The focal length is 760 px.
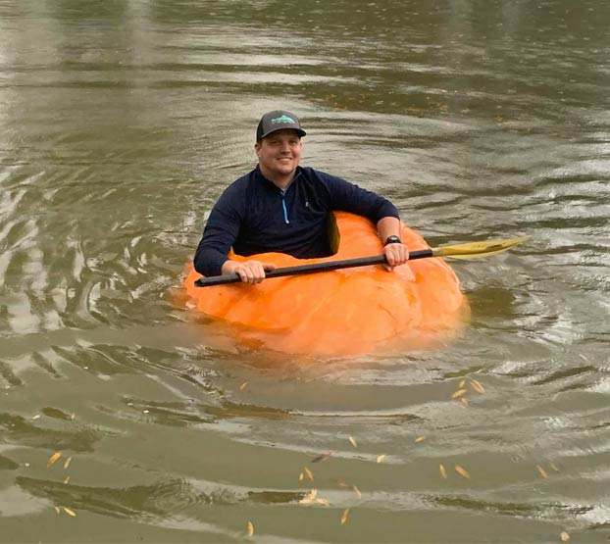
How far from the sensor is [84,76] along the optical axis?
11.5 meters

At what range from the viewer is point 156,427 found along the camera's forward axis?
3619 mm

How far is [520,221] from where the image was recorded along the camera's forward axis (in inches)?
256

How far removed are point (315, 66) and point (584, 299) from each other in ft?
27.4

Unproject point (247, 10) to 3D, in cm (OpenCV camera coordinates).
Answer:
(-137, -625, 1820)

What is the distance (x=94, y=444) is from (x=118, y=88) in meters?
8.37

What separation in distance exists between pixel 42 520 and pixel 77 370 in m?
1.22

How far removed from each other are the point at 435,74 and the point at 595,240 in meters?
6.76

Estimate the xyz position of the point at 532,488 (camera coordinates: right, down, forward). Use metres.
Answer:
(0.96, 0.91, 3.21)

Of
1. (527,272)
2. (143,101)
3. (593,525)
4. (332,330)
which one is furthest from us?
(143,101)

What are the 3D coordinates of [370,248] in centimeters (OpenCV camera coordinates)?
(40, -15, 472)

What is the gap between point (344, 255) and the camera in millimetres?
4699

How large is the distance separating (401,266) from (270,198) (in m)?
0.94

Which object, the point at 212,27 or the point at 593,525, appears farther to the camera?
the point at 212,27

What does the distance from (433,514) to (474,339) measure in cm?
158

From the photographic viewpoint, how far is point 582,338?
14.8 ft

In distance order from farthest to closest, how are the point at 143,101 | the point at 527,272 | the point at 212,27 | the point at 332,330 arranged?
1. the point at 212,27
2. the point at 143,101
3. the point at 527,272
4. the point at 332,330

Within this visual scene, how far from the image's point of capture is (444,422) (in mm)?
3672

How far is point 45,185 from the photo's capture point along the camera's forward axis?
7.16 m

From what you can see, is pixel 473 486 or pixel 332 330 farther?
pixel 332 330

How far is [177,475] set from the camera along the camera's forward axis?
3287mm

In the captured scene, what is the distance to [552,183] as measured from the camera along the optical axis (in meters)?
7.38
